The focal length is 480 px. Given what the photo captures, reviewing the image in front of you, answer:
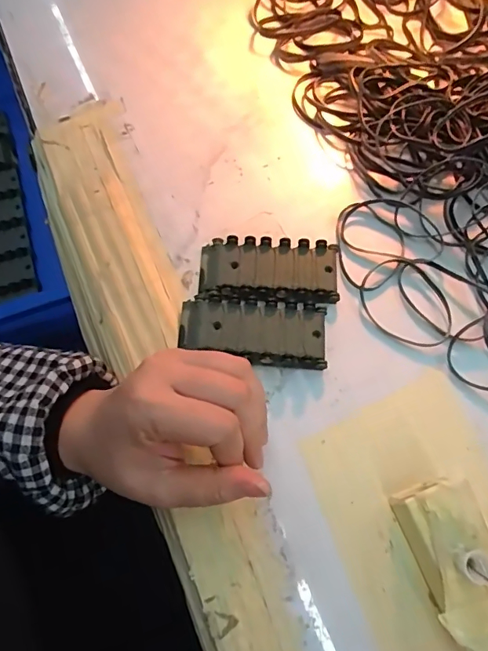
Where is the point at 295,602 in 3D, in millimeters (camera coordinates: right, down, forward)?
(29, 158, 270)

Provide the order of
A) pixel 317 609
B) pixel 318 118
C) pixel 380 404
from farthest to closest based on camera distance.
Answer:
pixel 318 118 → pixel 380 404 → pixel 317 609

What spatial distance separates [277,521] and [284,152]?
0.903 ft

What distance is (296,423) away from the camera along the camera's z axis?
1.002ft

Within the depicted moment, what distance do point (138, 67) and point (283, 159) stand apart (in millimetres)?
168

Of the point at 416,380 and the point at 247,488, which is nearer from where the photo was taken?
the point at 247,488

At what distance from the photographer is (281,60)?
1.358ft

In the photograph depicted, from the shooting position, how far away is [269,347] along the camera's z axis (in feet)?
1.01

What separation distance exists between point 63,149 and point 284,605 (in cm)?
37.0

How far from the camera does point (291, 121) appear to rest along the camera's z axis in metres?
0.40

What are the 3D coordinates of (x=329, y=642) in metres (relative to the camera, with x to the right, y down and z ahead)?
(0.047, 0.176, 0.264)

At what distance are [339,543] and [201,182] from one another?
10.75 inches

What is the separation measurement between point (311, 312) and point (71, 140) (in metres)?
0.25

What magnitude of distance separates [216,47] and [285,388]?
1.050ft

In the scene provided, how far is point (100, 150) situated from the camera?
0.38 metres

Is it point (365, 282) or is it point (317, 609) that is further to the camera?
point (365, 282)

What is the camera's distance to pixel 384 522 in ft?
0.93

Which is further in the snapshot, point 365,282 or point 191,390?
point 365,282

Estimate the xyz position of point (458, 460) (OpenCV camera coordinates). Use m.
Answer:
(0.133, 0.083, 0.295)

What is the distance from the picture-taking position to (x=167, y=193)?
37.0 cm

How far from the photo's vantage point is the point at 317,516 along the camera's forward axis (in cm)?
28.8

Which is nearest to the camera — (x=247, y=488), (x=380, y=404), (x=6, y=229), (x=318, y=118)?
(x=247, y=488)

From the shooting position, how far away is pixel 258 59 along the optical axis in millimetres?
421
